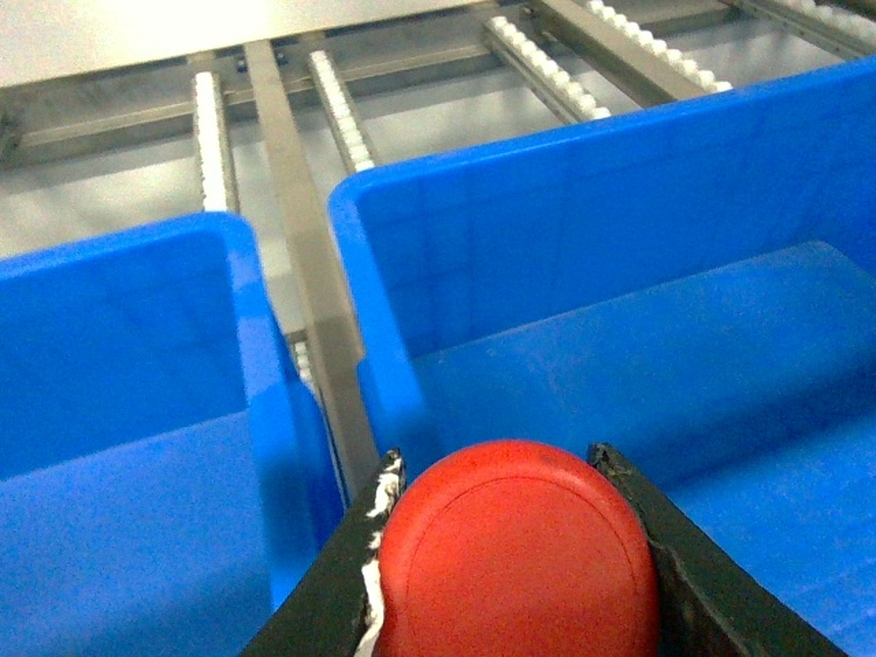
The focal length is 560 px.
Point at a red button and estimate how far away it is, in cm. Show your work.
Pixel: (515, 553)
Edge pixels: (381, 548), (648, 548)
Size in pixels = 648 - 381 = 267 px
Real size ~ 3.5 cm
Distance from the camera = focal length * real size / size in pixels = 560 * 3.5 / 267 = 7.3 cm
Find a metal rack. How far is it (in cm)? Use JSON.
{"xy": [69, 108], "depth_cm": 75.5}
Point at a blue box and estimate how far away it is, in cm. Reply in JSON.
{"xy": [171, 496], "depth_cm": 35.4}
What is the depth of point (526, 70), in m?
0.797
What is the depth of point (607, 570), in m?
0.068
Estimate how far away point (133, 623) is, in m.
0.314
